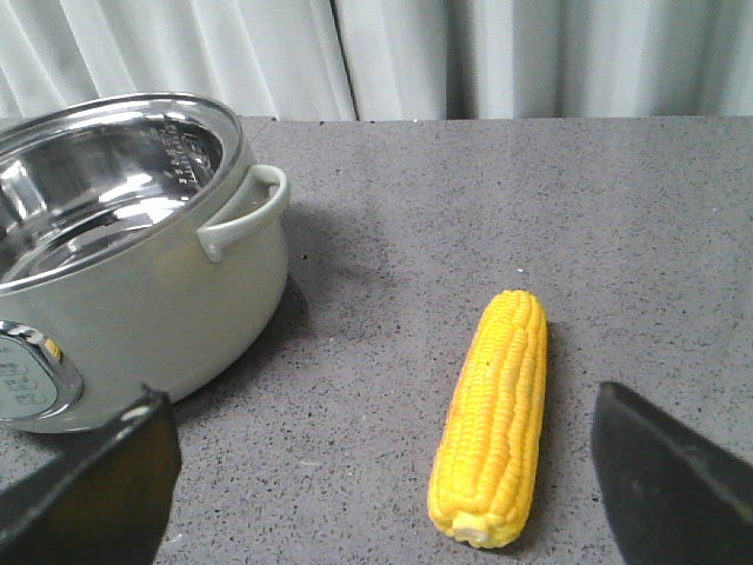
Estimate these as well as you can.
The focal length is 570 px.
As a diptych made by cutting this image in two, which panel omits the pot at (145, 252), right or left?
right
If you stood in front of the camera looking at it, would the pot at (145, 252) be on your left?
no
